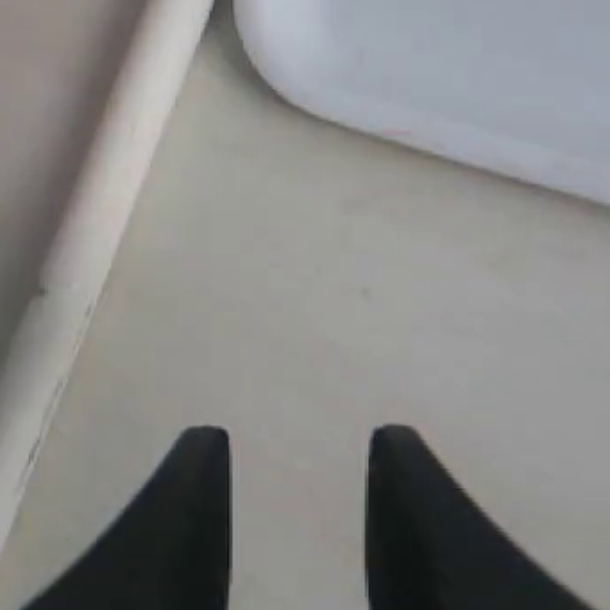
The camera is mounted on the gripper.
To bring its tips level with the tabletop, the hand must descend 2.6 in.
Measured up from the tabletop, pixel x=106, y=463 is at 0.0 in.
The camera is 7.4 in above the tabletop.
